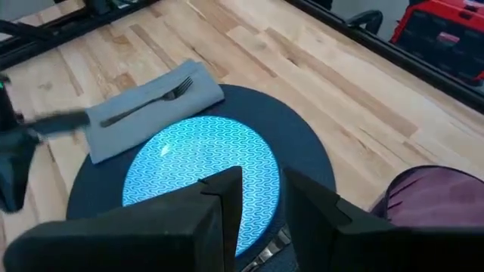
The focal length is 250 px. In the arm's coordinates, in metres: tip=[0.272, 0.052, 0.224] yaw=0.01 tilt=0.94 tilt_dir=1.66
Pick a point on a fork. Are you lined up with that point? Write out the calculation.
Fork: at (169, 96)
Spot straight below the gripper: (269, 254)
Offset right in the picture ≈ -0.163 m
Offset up in the picture ≈ 0.260 m
Picture right, in the arm's axes = (cos(yaw), sin(yaw)) = (cos(0.01), sin(0.01)) = (1.000, 0.010)
Picture up, in the arm's axes = (-sin(yaw), cos(yaw)) = (-0.010, 1.000)
Move = offset right × picture right + offset up × picture up = -0.163 × (1.000, 0.010) + 0.260 × (-0.010, 1.000) = (-0.166, 0.258) m
Target = tip + move = (0.272, 0.052) + (-0.166, 0.258) = (0.106, 0.310) m
Length of the move = √((-0.166)² + 0.258²) = 0.307 m
Lined up (within 0.02 m)? 0.307 ≥ 0.02, so no
